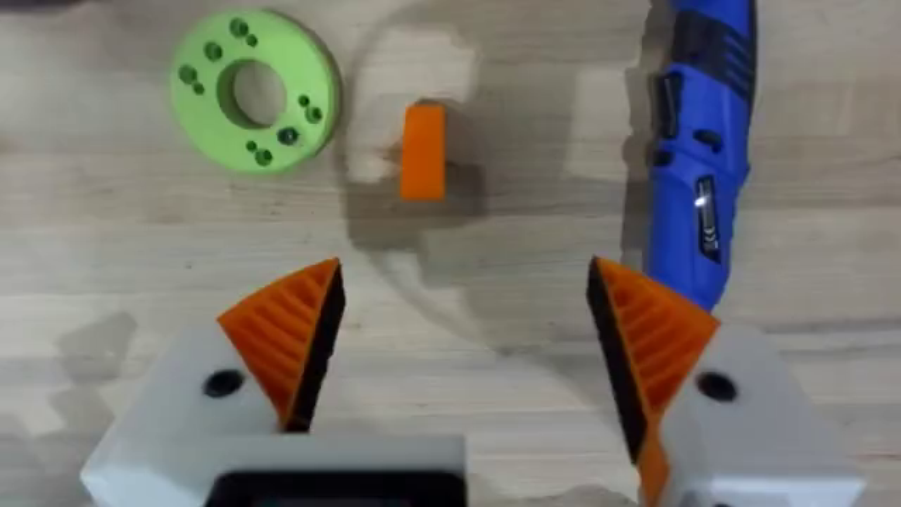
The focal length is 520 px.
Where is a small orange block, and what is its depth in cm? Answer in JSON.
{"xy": [424, 151], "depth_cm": 24.0}
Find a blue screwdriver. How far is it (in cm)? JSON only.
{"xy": [700, 157], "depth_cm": 27.7}
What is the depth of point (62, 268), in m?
0.328
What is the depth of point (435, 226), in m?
0.326
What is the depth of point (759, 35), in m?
0.298
